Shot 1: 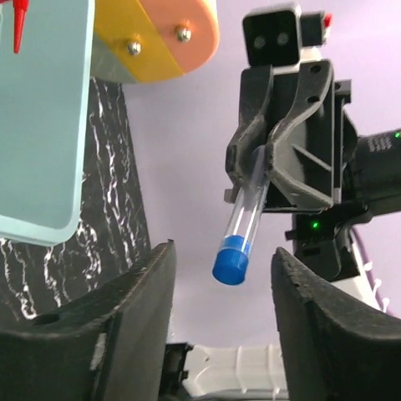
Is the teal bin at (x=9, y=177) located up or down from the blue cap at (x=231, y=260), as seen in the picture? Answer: Up
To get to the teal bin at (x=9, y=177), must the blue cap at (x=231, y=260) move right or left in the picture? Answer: Left
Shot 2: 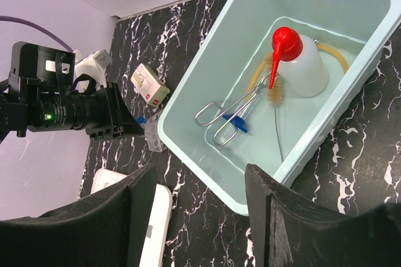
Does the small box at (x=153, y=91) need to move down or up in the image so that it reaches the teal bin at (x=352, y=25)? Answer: Up
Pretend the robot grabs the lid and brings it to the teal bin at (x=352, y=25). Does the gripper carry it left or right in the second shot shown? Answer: Right
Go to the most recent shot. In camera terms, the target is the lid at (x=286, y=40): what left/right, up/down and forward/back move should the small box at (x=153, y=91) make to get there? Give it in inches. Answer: Right by 8.9 inches / up by 0.1 inches / back by 11.4 inches
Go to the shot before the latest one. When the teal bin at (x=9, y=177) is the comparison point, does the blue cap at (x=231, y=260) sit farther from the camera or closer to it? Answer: Closer
